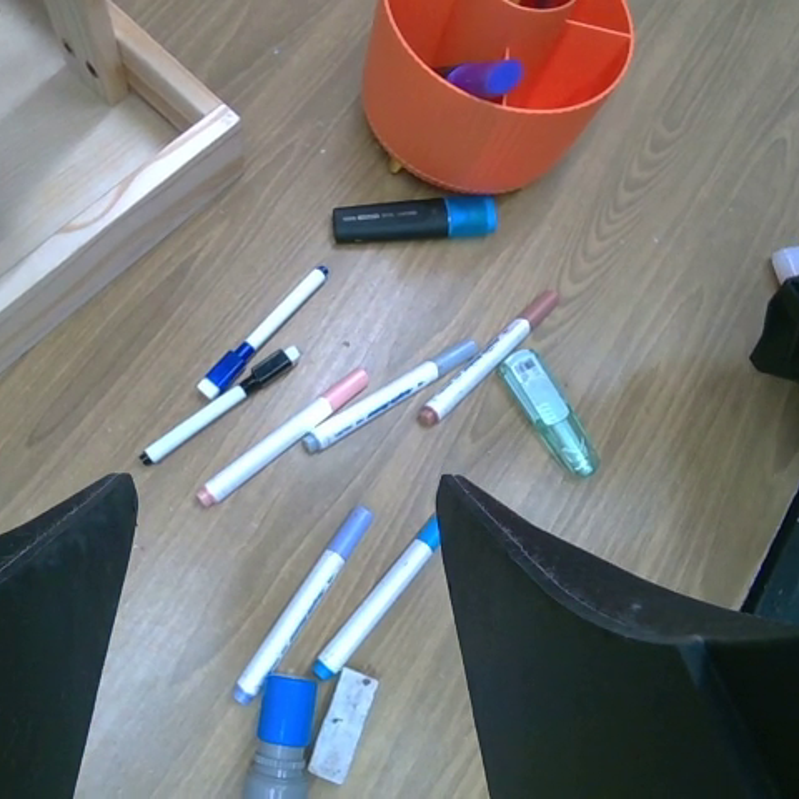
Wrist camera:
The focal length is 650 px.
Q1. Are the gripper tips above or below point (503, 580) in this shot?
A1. In the shot, the gripper tips are above point (503, 580).

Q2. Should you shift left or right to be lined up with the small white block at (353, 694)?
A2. Right for the small white block at (353, 694).

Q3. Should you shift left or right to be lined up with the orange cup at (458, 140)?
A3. Right for the orange cup at (458, 140).

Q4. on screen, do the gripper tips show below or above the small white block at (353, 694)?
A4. The gripper tips appear above the small white block at (353, 694) in the camera image.

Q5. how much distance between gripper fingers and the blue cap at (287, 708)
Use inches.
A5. About 8.7 in from the blue cap at (287, 708).

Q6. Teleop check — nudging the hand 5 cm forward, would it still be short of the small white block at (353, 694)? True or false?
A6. False

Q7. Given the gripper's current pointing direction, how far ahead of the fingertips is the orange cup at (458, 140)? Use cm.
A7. Around 27.5 cm to go.

